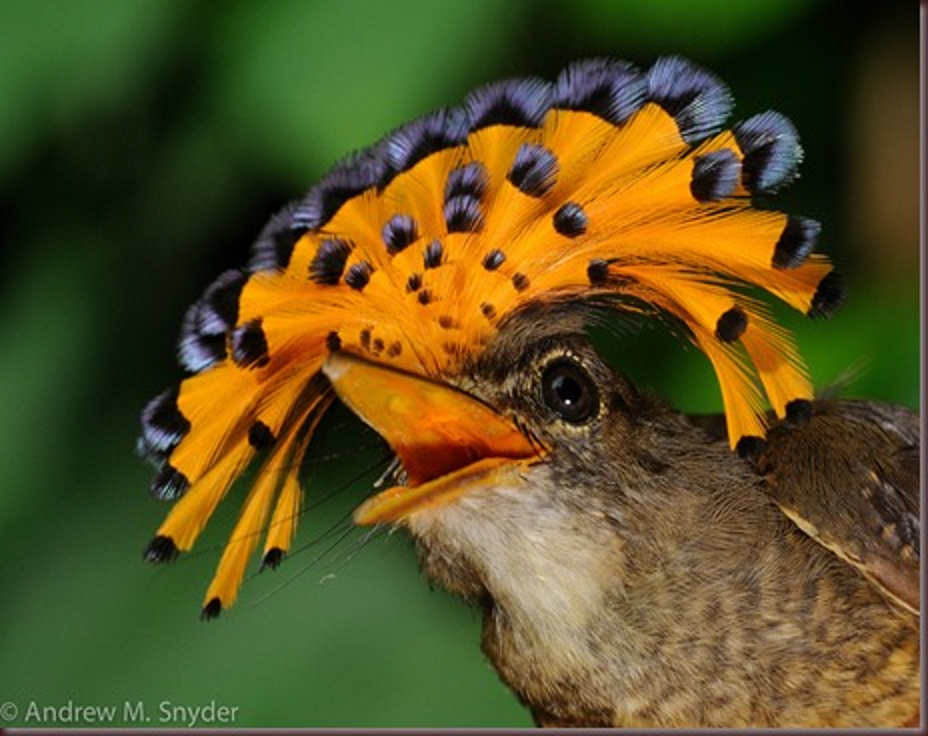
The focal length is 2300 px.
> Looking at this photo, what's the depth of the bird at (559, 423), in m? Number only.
0.192
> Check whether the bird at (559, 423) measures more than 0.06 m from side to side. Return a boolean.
false
